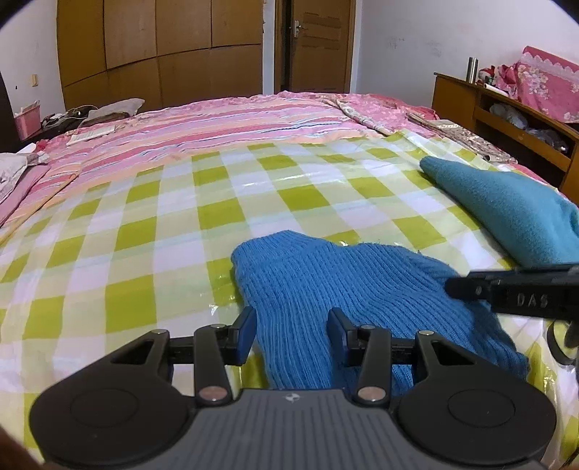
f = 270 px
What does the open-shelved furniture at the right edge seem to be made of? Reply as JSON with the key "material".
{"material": "wood"}

Do you think the pink striped cover located at (235,122) or the teal fleece garment located at (506,205) is closer to the camera?
the teal fleece garment

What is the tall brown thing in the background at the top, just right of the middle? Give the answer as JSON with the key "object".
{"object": "door"}

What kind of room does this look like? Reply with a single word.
Bedroom

dist the floral cloth located at (379,111) to the pink striped cover located at (235,122)?
Approximately 56cm.

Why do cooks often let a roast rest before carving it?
So it keeps its juices

From this vantage point, how far off is the green-and-white checked plastic sheet located at (163,234)?
It's about 29cm away.

From this vantage point, how far off is the blue ribbed knit garment located at (343,274)?
Roughly 20cm from the viewpoint.

